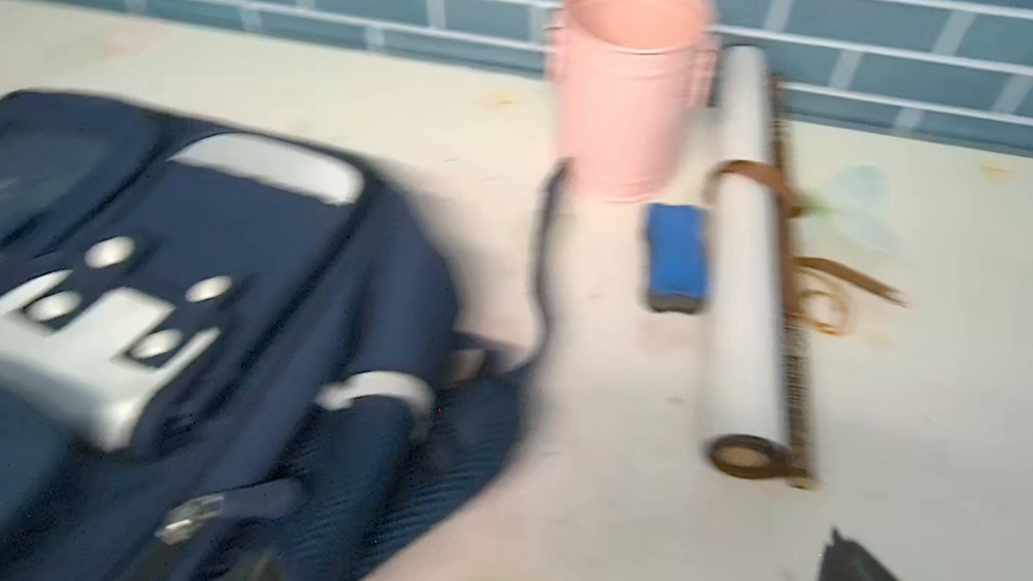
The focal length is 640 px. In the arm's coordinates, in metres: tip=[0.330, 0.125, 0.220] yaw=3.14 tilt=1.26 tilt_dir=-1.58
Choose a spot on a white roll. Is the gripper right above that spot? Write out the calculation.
White roll: pixel (744, 380)
Going straight down, the gripper lands: below the picture
Offset right in the picture ~ 0.107 m
Offset up in the picture ~ 0.142 m
Picture right, in the arm's axes = (cos(yaw), sin(yaw)) = (cos(3.14), sin(3.14)) = (-1.000, 0.002)
Picture up, in the arm's axes = (-sin(yaw), cos(yaw)) = (-0.002, -1.000)
Move = offset right * picture right + offset up * picture up = 0.107 * (-1.000, 0.002) + 0.142 * (-0.002, -1.000) = (-0.107, -0.142) m
Target = tip + move = (0.330, 0.125) + (-0.107, -0.142) = (0.223, -0.017) m
Length of the move = sqrt((-0.107)**2 + (-0.142)**2) = 0.178 m
Lined up (within 0.02 m)? 0.178 >= 0.02, so no
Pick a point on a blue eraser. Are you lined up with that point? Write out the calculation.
Blue eraser: pixel (674, 222)
Going straight down, the gripper lands: below the picture
Offset right in the picture ~ 0.091 m
Offset up in the picture ~ 0.252 m
Picture right, in the arm's axes = (cos(yaw), sin(yaw)) = (cos(3.14), sin(3.14)) = (-1.000, 0.002)
Picture up, in the arm's axes = (-sin(yaw), cos(yaw)) = (-0.002, -1.000)
Move = offset right * picture right + offset up * picture up = 0.091 * (-1.000, 0.002) + 0.252 * (-0.002, -1.000) = (-0.092, -0.252) m
Target = tip + move = (0.330, 0.125) + (-0.092, -0.252) = (0.238, -0.127) m
Length of the move = sqrt((-0.092)**2 + (-0.252)**2) = 0.268 m
Lined up (within 0.02 m)? 0.268 >= 0.02, so no
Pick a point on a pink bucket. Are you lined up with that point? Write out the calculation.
Pink bucket: pixel (631, 60)
Going straight down, the gripper lands: below the picture
Offset right in the picture ~ 0.058 m
Offset up in the picture ~ 0.292 m
Picture right, in the arm's axes = (cos(yaw), sin(yaw)) = (cos(3.14), sin(3.14)) = (-1.000, 0.002)
Picture up, in the arm's axes = (-sin(yaw), cos(yaw)) = (-0.002, -1.000)
Move = offset right * picture right + offset up * picture up = 0.058 * (-1.000, 0.002) + 0.292 * (-0.002, -1.000) = (-0.059, -0.292) m
Target = tip + move = (0.330, 0.125) + (-0.059, -0.292) = (0.271, -0.167) m
Length of the move = sqrt((-0.059)**2 + (-0.292)**2) = 0.298 m
Lined up (within 0.02 m)? 0.298 >= 0.02, so no
